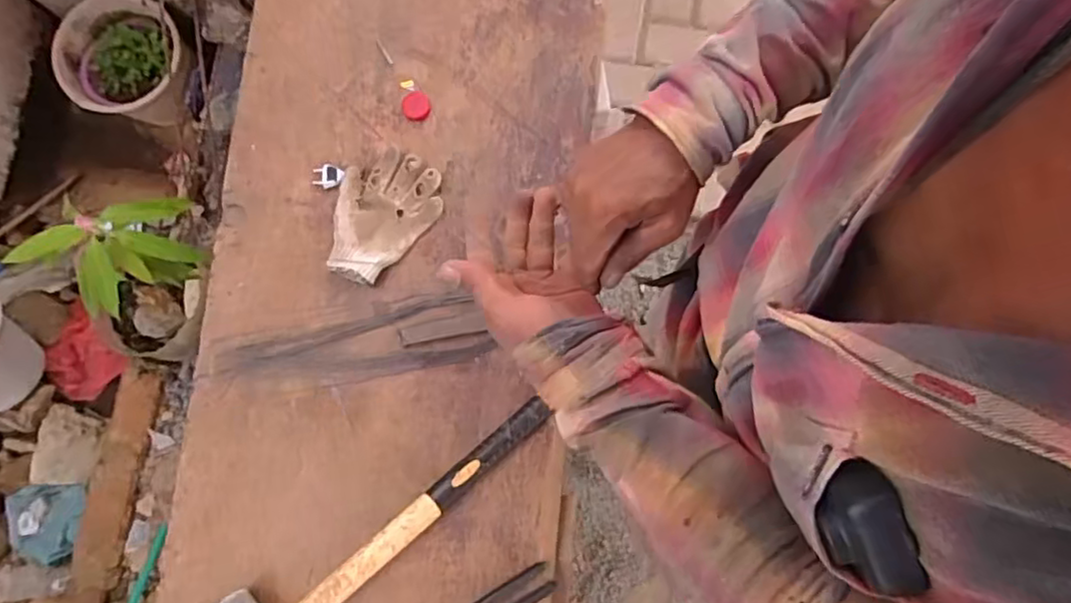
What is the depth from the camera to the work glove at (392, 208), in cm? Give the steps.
Edges: (375, 160), (374, 284)
True size across the view: about 17.2 cm
Size in pixels = sqrt((375 - 374)^2 + (284 - 160)^2) = 124 px
Focal length: about 640 px
Distance from the camera = focal length * true size / size in pixels = 640 * 17.2 / 124 = 88.8 cm
